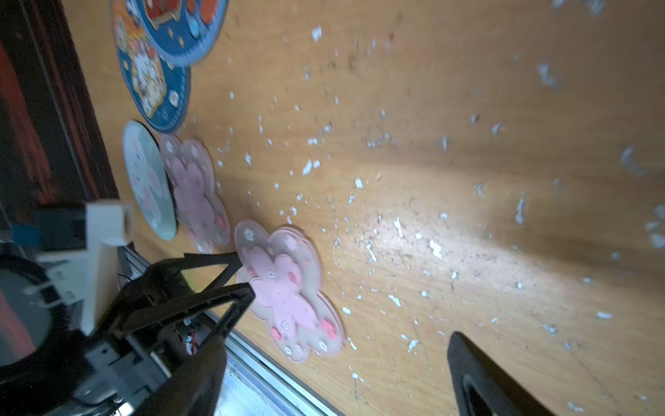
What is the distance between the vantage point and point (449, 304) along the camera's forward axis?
146 millimetres

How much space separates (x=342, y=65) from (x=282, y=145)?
72 mm

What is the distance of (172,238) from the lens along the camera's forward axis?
380 millimetres

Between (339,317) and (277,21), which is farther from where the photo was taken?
(339,317)

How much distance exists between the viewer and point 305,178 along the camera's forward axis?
186 millimetres

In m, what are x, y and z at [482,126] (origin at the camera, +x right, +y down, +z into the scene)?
(0.070, -0.036, 0.115)

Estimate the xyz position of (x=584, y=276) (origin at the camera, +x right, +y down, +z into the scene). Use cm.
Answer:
(11.1, 2.8, 10.8)

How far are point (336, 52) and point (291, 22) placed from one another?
0.041 metres

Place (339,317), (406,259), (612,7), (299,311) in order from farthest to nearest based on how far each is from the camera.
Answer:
(299,311)
(339,317)
(406,259)
(612,7)

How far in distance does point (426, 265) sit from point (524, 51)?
106mm

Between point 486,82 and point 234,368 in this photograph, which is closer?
point 486,82

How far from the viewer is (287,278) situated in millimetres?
232

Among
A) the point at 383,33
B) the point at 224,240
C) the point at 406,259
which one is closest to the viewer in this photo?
the point at 383,33

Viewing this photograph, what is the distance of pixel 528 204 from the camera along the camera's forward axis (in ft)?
0.369

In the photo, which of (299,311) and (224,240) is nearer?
(299,311)

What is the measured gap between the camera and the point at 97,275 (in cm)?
16.6

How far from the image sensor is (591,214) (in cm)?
10.2

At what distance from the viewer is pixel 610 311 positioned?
0.347 feet

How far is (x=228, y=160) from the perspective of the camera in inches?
9.39

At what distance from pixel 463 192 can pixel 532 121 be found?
0.039 m

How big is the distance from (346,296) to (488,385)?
125mm

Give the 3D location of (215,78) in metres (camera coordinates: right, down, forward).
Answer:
(-0.104, -0.108, 0.216)

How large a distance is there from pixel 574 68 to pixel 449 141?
0.048 m
